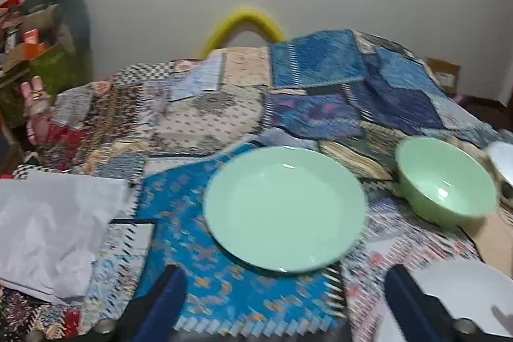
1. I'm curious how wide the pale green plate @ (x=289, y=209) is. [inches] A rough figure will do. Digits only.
7
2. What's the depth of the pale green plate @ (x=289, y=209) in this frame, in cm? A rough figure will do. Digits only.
33
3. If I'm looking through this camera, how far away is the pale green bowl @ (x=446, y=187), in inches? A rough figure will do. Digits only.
14
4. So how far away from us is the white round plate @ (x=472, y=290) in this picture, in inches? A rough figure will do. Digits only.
9
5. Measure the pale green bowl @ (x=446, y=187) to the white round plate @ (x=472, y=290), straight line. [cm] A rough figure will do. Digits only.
17
